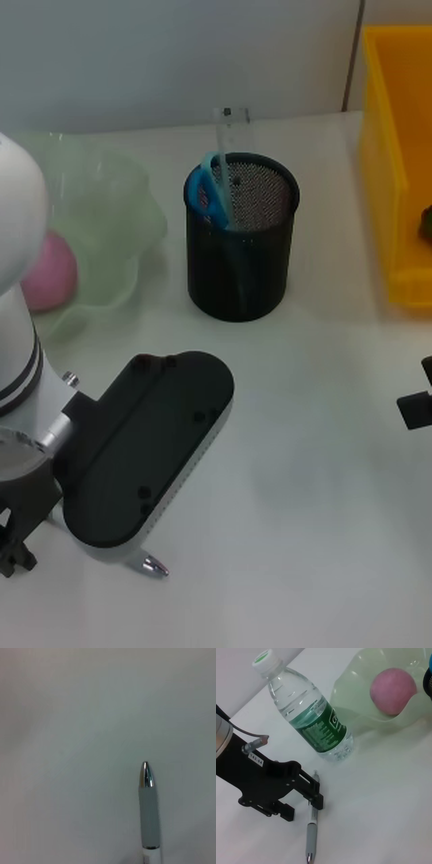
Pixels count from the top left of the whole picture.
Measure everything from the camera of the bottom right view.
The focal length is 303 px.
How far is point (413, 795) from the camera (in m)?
0.339
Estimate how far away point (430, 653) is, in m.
0.473
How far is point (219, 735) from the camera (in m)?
0.299
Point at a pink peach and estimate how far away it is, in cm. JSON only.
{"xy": [393, 690], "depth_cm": 40.9}
